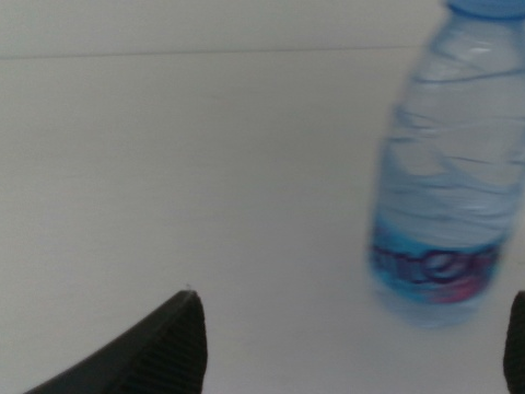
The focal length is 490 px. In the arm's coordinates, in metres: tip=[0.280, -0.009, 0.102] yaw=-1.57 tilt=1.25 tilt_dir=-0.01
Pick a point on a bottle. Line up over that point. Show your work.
Bottle: pixel (458, 151)
Where the gripper would land: below the picture
Offset right in the picture ≈ 0.040 m
Offset up in the picture ≈ 0.078 m
Picture right, in the arm's axes = (cos(yaw), sin(yaw)) = (cos(-1.57), sin(-1.57)) = (0.001, -1.000)
Picture up, in the arm's axes = (-sin(yaw), cos(yaw)) = (1.000, 0.001)
Move = offset right * picture right + offset up * picture up = 0.040 * (0.001, -1.000) + 0.078 * (1.000, 0.001) = (0.078, -0.040) m
Target = tip + move = (0.280, -0.009) + (0.078, -0.040) = (0.358, -0.049) m
Length of the move = sqrt(0.078^2 + (-0.040)^2) = 0.088 m
Lined up before the move (within 0.02 m)? 0.088 >= 0.02, so no
